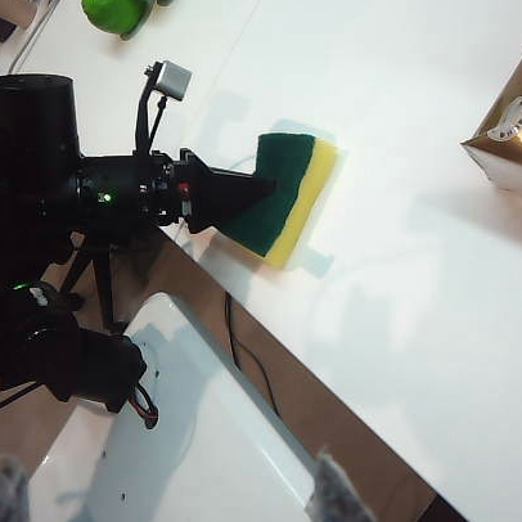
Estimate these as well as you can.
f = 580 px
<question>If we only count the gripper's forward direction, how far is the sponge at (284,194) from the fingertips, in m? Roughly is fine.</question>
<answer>Around 0.36 meters to go.</answer>
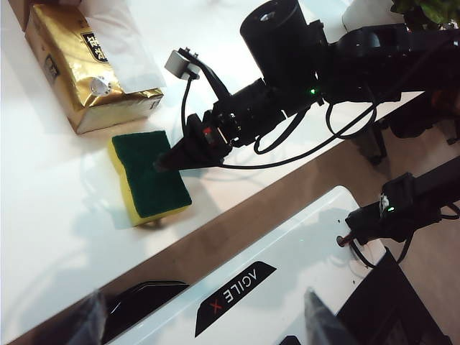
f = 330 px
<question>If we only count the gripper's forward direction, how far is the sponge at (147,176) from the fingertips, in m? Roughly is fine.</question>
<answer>Around 0.27 meters to go.</answer>
